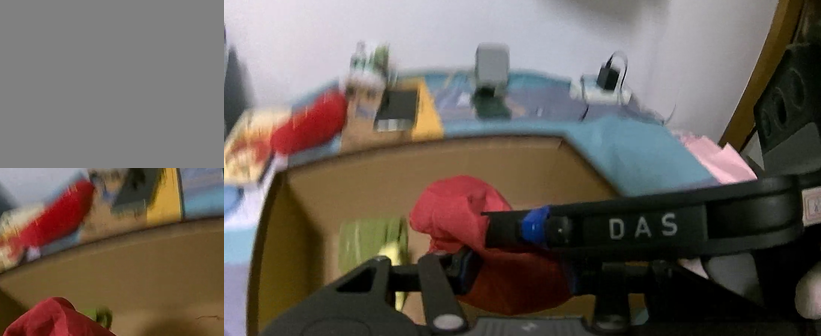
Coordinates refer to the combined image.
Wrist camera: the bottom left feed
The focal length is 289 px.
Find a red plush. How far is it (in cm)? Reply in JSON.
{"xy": [59, 216], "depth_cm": 52.2}
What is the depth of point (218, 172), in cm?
42.2
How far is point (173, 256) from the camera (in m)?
0.26
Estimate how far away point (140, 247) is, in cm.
26.3
